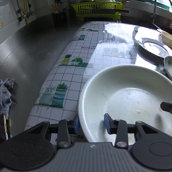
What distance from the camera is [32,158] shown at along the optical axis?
0.040m

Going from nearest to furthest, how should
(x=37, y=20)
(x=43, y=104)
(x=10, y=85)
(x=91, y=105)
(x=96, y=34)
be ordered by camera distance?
(x=91, y=105), (x=43, y=104), (x=10, y=85), (x=96, y=34), (x=37, y=20)

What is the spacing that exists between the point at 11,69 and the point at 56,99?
1.273 feet

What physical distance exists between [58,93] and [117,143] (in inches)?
7.11

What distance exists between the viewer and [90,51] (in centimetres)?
31.9

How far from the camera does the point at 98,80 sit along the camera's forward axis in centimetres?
18.0

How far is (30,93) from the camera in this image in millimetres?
276

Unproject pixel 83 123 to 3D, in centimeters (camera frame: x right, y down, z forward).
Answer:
(-0.4, 4.8, 12.0)

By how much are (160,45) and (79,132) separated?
0.484m

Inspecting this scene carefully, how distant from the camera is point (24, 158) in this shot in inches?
1.50

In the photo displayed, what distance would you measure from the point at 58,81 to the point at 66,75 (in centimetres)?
2.6

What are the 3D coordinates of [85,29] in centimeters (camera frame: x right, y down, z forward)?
(-0.7, -30.0, 46.4)

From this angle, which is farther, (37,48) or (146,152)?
(37,48)

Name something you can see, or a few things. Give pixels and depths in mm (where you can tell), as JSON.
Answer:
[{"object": "green dish rack", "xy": [87, 16], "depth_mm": 703}, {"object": "checked tablecloth", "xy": [92, 55], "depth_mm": 303}, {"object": "grey rag", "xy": [2, 95]}, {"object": "large white bowl", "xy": [132, 100], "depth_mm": 179}]

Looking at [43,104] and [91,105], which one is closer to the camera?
[91,105]

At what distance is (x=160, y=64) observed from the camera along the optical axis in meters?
0.264

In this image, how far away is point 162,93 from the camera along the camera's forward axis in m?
0.170

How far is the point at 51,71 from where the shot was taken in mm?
270
